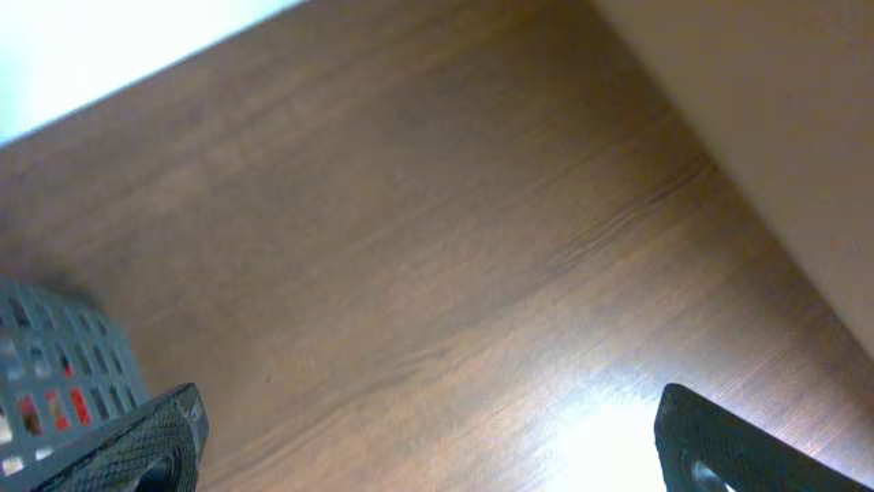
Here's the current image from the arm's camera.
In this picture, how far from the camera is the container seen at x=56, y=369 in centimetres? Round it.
28 centimetres

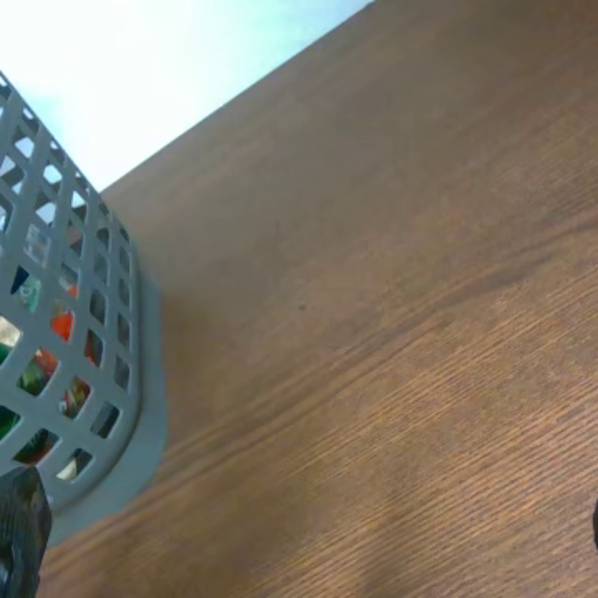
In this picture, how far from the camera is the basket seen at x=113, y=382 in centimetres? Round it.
28 centimetres

